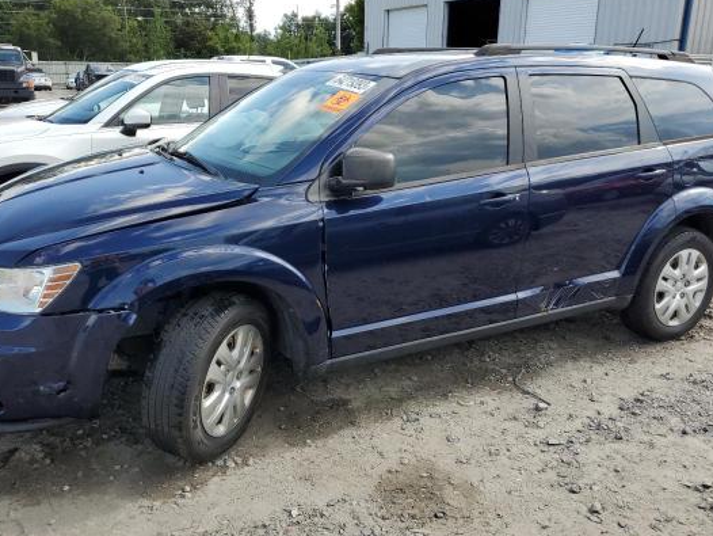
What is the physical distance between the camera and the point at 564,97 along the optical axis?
12.5ft

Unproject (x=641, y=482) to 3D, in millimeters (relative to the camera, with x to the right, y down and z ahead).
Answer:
(1241, 932, 3034)

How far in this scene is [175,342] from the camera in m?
2.80

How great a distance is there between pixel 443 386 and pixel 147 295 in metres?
1.83

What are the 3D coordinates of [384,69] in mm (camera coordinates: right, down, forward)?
(143, -1020, 3547)

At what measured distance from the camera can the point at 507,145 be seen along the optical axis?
3.61 meters

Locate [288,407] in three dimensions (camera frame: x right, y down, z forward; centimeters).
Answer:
(-36, 72, 356)

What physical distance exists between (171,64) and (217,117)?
3.00 metres

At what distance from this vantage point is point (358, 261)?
320 centimetres

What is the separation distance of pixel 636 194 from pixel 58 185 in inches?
122

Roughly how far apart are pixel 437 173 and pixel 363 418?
129 cm

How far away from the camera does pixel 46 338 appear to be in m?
2.61

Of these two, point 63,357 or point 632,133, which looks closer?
point 63,357

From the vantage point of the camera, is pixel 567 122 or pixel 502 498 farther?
pixel 567 122

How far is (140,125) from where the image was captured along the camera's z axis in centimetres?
564

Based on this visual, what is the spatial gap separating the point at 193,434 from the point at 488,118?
2132 mm

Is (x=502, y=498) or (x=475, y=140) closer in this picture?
(x=502, y=498)

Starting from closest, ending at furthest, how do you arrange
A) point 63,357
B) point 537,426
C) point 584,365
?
point 63,357 → point 537,426 → point 584,365

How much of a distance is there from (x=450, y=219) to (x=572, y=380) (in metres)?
1.32

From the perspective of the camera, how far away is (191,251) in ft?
9.12

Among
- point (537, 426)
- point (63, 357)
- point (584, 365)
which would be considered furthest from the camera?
point (584, 365)

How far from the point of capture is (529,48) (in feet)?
13.1

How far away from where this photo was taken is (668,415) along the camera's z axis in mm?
3613
